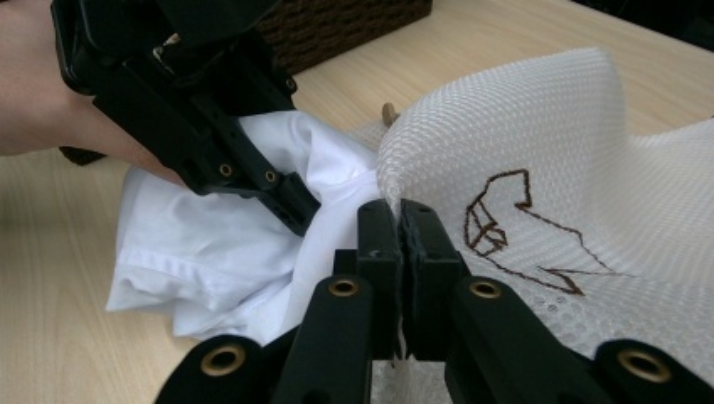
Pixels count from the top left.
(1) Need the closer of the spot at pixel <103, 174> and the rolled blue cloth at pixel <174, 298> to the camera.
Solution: Not visible
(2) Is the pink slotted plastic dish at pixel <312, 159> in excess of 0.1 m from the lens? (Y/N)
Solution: Not visible
